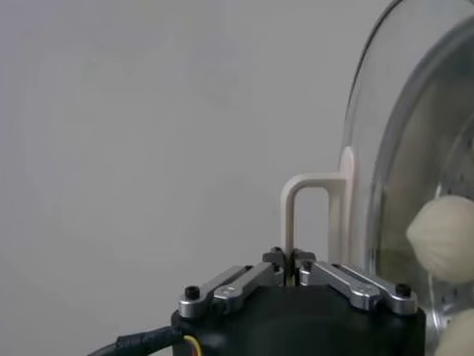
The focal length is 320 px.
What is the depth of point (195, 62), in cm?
53.1
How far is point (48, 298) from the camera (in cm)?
58.6
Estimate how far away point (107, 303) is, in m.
0.586
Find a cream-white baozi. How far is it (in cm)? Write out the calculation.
Position in the image: (447, 234)
Edges: (432, 200), (470, 279)
Span in pixels = √((470 - 432)² + (279 - 200)²) = 88 px
Real span ≈ 7.2 cm
Depth = focal length · real span / span in pixels = 320 · 7.2 / 88 = 26.2 cm
